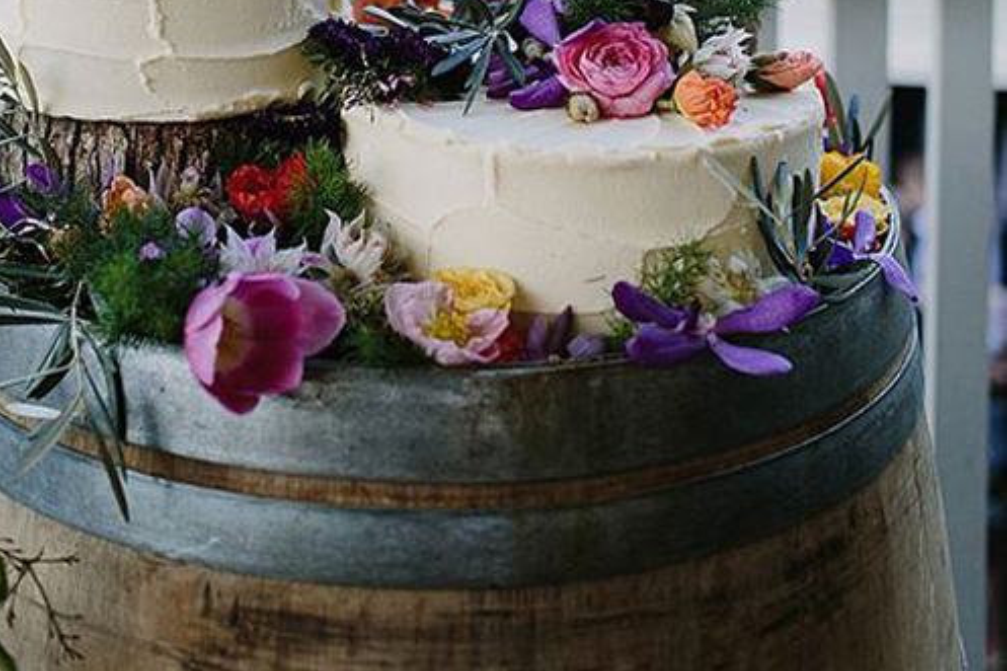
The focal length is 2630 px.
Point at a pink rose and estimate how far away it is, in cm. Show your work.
Pixel: (614, 67)
Edge pixels: (558, 47), (671, 84)
Size in pixels = sqrt((671 - 558)^2 + (84 - 47)^2) = 119 px
Actual size: about 6.7 cm
Depth = focal length * actual size / size in pixels = 2630 * 6.7 / 119 = 148.1 cm
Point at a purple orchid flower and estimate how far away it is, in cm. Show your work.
Pixel: (712, 331)
Edge pixels: (625, 317), (817, 307)
Size in pixels = sqrt((817 - 625)^2 + (317 - 307)^2) = 192 px
Actual size: about 10.2 cm
Depth = focal length * actual size / size in pixels = 2630 * 10.2 / 192 = 139.7 cm
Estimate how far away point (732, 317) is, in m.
1.399
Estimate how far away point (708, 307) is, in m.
1.413
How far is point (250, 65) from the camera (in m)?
1.533
